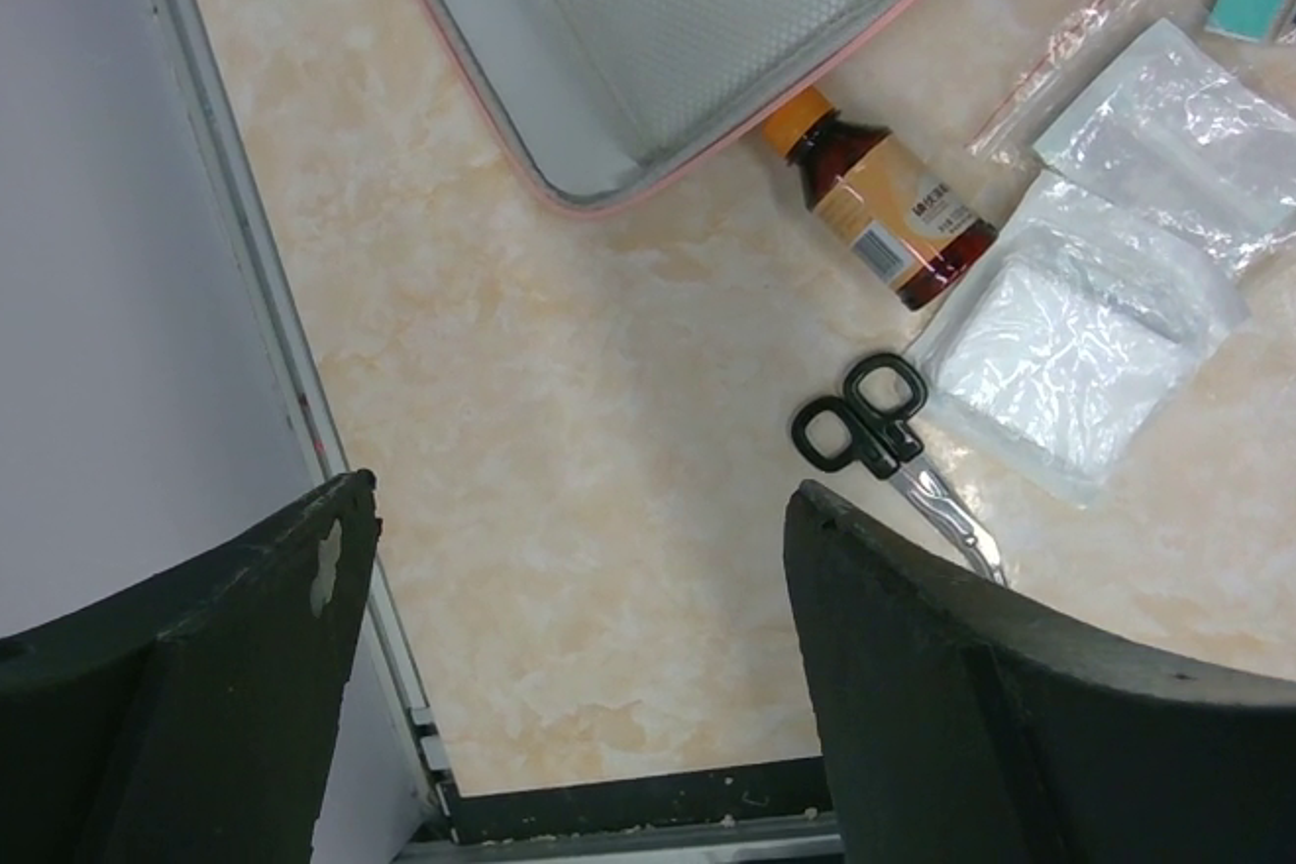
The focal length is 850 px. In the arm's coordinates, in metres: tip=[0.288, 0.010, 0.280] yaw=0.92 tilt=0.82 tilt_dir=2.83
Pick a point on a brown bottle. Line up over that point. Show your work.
Brown bottle: pixel (878, 197)
Going straight down, the gripper lands at: (763, 378)
Offset right in the image ≈ 0.048 m
Offset up in the image ≈ 0.077 m
Image right, in the arm's axes = (cos(yaw), sin(yaw)) = (cos(0.92), sin(0.92)) = (0.606, 0.796)
Image up, in the arm's axes = (-sin(yaw), cos(yaw)) = (-0.796, 0.606)
Move = offset right · image right + offset up · image up = 0.048 · (0.606, 0.796) + 0.077 · (-0.796, 0.606) = (-0.032, 0.085) m
Target = tip + move = (0.288, 0.010) + (-0.032, 0.085) = (0.256, 0.095) m
Distance to move = √((-0.032)² + 0.085²) = 0.091 m
Lined up before the move (within 0.02 m)? 0.091 ≥ 0.02, so no
